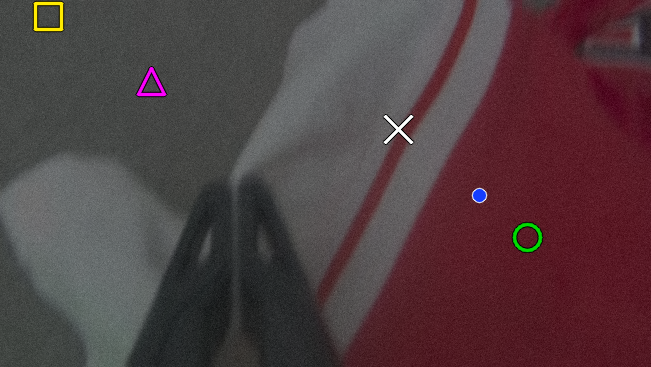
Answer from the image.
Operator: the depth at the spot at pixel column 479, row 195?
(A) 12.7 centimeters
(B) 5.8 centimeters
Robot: A
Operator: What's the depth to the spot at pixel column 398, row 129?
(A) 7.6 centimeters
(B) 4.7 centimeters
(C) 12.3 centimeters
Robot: C
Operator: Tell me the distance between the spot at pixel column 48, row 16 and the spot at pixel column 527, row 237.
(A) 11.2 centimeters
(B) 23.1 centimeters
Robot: B
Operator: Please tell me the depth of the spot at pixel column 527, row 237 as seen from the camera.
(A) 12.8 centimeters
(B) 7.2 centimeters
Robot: A
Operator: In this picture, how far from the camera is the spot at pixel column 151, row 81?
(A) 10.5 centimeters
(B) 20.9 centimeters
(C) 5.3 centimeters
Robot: B
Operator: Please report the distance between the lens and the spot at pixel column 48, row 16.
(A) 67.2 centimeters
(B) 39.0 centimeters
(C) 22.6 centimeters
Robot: C
